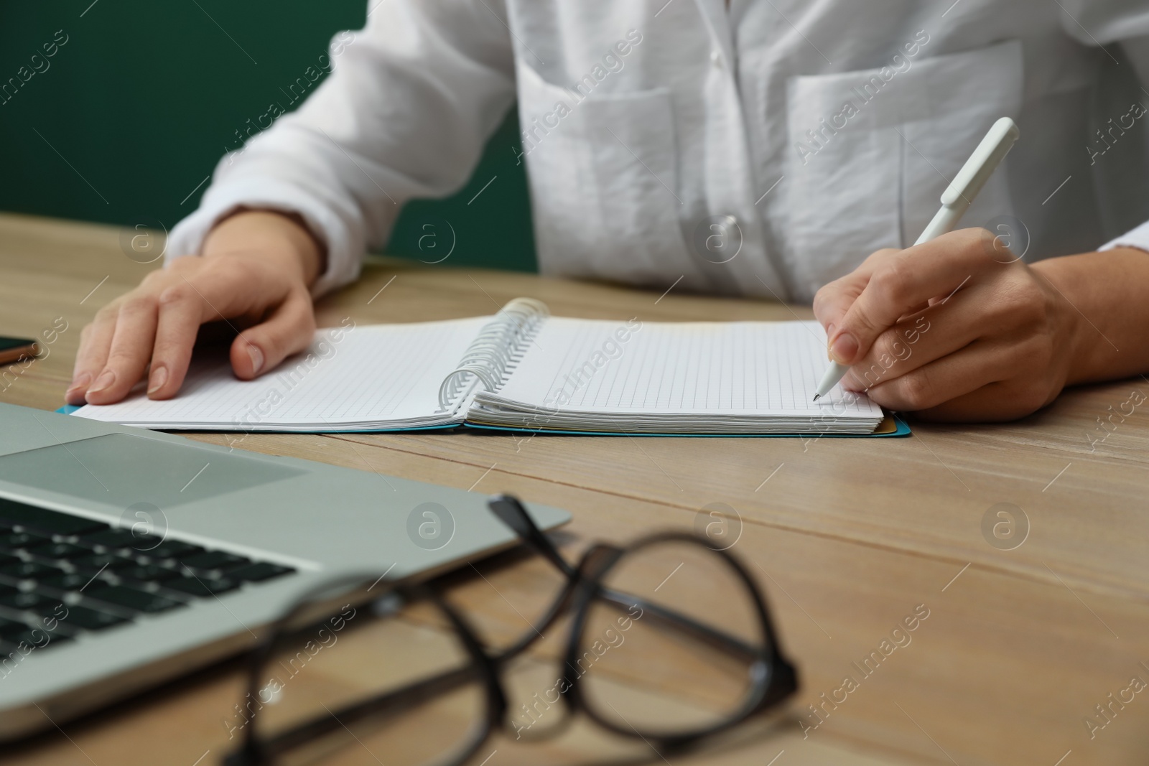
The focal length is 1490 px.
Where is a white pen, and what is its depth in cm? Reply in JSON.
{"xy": [951, 207], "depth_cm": 51.2}
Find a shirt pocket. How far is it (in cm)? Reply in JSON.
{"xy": [888, 153], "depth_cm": 68.7}
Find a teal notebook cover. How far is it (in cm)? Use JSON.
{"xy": [878, 433], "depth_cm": 49.9}
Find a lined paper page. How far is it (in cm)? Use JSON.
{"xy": [317, 383], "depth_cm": 55.8}
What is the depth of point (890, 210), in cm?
69.7
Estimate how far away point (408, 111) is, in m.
0.823
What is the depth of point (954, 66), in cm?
66.5
